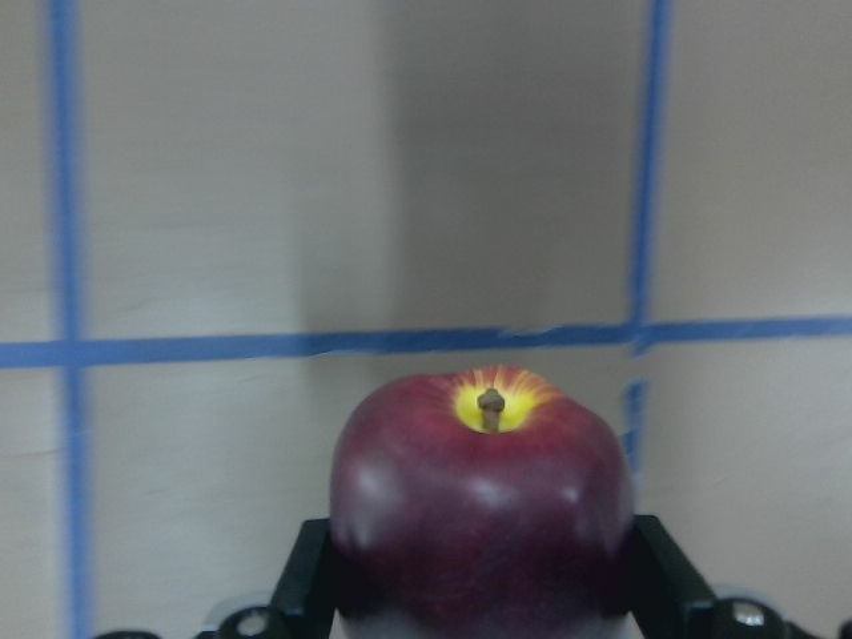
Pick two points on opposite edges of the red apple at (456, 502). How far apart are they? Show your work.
Actual span ≈ 7.3 cm
Edges: (332, 502), (631, 502)
Apparent span = 631 - 332 = 299 px
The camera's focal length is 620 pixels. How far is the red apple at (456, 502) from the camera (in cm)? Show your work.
Depth = focal length · actual span / apparent span = 620 · 7.3 / 299 = 15.1 cm
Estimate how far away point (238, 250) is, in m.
0.251
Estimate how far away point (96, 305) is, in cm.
24.3
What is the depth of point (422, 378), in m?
0.174
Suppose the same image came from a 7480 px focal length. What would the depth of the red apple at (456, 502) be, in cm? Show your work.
Depth = focal length · actual span / apparent span = 7480 · 7.3 / 299 = 182.6 cm
